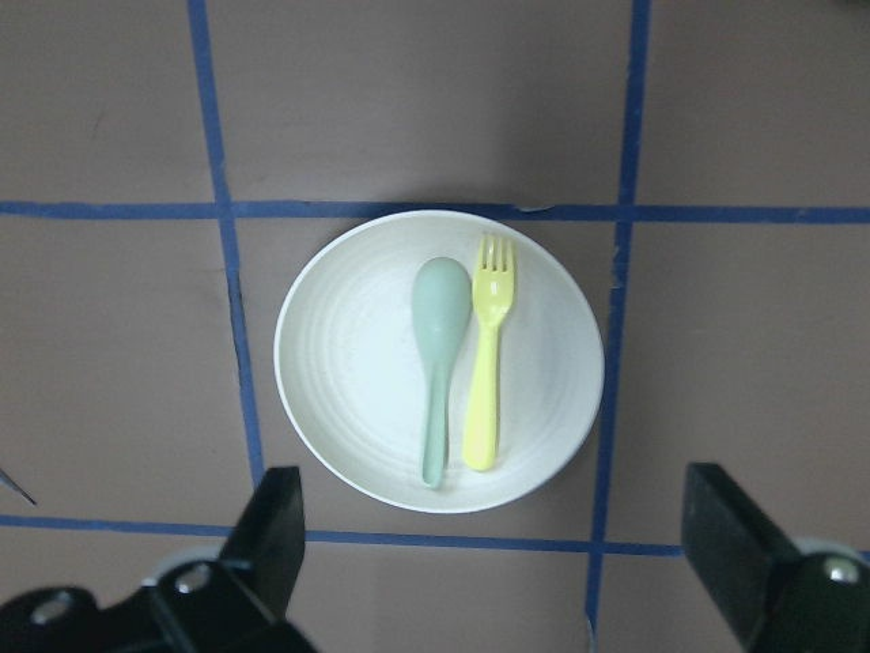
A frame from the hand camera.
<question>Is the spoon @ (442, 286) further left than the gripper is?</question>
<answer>Yep</answer>
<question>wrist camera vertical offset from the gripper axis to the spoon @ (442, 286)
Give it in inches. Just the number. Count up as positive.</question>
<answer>0.6</answer>
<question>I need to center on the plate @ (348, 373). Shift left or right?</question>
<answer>left</answer>
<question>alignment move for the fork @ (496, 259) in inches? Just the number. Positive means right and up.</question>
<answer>(0.5, 1.2)</answer>
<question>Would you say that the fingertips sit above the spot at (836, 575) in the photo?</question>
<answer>Yep</answer>
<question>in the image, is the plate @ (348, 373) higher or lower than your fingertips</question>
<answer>Higher</answer>
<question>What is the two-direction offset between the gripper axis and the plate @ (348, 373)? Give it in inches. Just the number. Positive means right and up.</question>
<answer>(-3.2, -1.8)</answer>
